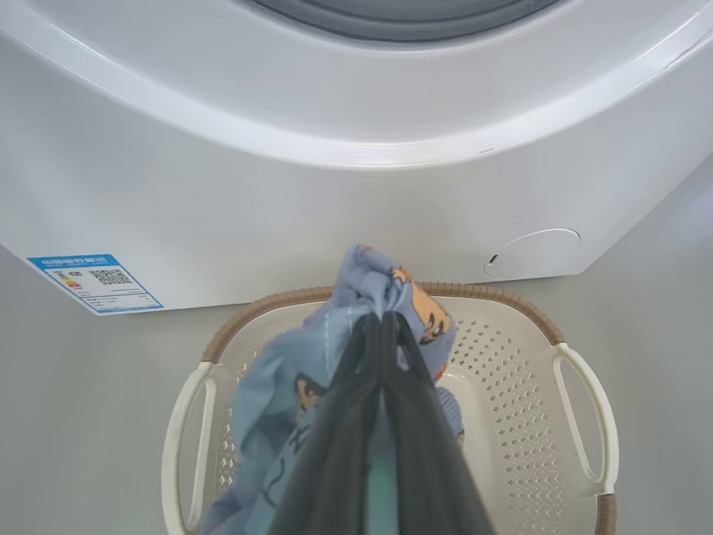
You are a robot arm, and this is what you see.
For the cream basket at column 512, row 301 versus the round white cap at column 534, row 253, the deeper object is the round white cap.
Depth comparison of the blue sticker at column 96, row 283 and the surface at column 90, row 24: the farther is the blue sticker at column 96, row 283.
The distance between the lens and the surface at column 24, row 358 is 38.5 cm.
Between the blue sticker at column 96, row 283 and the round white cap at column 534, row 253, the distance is 43.8 cm.
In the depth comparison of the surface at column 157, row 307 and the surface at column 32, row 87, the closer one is the surface at column 32, row 87.
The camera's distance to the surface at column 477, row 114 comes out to 24.2 cm.
